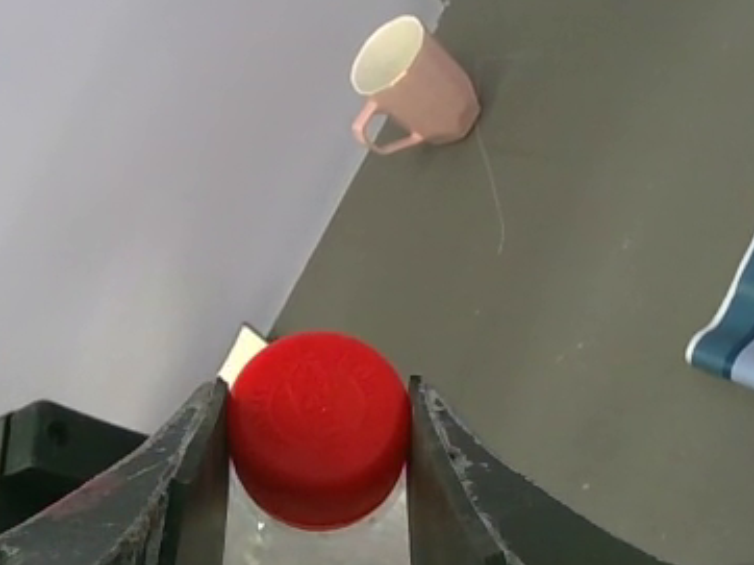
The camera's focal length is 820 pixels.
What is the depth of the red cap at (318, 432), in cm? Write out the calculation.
Physical span: about 3.3 cm
Endpoints: (318, 332), (318, 528)
Span in pixels = 528 - 332 = 196 px
Depth = focal length * physical span / span in pixels = 820 * 3.3 / 196 = 13.8 cm
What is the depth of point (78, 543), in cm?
7.8
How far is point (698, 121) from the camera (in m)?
0.627
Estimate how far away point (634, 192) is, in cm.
63.8
